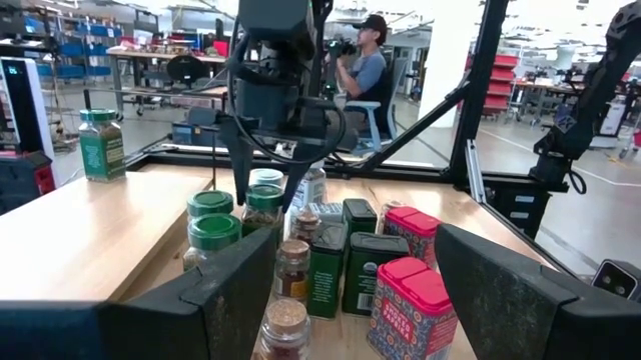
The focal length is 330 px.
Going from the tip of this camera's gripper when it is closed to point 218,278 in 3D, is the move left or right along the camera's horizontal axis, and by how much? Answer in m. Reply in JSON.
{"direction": "left", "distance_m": 0.032}

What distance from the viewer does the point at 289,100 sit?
0.959 feet

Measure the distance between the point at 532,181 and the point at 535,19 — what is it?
14.362ft

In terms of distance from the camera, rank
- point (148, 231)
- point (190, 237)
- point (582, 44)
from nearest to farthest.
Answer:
point (190, 237) < point (148, 231) < point (582, 44)

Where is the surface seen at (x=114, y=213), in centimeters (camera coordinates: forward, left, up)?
(40.8, 26.4, -3.8)

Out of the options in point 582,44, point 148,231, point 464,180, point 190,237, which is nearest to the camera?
point 190,237

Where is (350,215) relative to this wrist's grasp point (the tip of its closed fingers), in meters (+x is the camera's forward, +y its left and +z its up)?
(0.278, -0.023, -0.019)

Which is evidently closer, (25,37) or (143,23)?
(25,37)

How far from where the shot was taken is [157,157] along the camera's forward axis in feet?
2.395

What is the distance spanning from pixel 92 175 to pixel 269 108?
372 mm

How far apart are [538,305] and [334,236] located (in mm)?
265

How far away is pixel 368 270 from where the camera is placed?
0.318 meters

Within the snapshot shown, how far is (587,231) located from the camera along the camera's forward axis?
240.5 cm

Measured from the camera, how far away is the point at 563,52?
13.532 feet

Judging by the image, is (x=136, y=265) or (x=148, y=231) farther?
(x=148, y=231)

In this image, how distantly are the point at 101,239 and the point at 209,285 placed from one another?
1.191ft

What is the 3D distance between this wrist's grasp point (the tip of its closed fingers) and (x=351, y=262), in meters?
0.216

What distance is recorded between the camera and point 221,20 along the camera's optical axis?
12.425ft

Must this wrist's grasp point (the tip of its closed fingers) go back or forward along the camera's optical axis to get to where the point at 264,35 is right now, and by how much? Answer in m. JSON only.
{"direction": "forward", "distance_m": 0.154}

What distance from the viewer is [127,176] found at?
20.83 inches

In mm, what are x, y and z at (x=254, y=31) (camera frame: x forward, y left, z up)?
(260, 54, 122)

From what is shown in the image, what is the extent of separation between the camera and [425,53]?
410.9cm

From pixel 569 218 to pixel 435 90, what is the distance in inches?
83.62

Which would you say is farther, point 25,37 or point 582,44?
point 582,44

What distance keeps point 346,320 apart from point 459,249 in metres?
0.270

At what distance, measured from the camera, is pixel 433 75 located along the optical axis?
3.996 m

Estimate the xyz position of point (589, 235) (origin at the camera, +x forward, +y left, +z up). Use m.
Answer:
(2.337, -1.943, -0.381)
